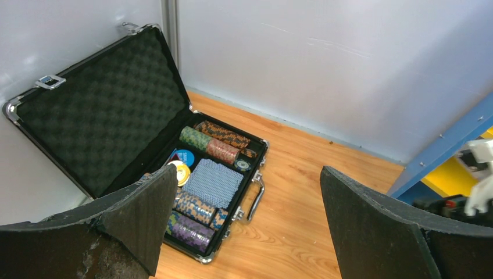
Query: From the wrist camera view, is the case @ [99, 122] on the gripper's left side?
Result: Yes.
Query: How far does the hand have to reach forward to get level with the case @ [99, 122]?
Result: ~8.2 inches.
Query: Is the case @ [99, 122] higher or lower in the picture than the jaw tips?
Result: Higher.
